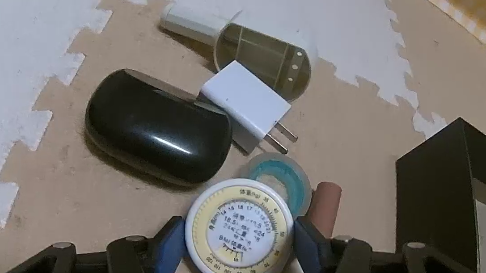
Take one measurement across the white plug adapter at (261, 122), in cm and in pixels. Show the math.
Actual size ≈ 6.6 cm
Endpoints: (218, 71), (287, 152)
Size in pixels = √((287 - 218)² + (152 - 71)²) = 106 px
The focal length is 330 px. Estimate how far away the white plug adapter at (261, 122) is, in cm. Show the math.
Distance from the camera = focal length · actual size / size in pixels = 330 · 6.6 / 106 = 20.5 cm
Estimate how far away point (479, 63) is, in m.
0.444
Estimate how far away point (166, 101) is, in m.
0.170
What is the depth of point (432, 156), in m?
0.211
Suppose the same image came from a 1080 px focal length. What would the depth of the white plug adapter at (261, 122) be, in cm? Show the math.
Distance from the camera = focal length · actual size / size in pixels = 1080 · 6.6 / 106 = 67.2 cm
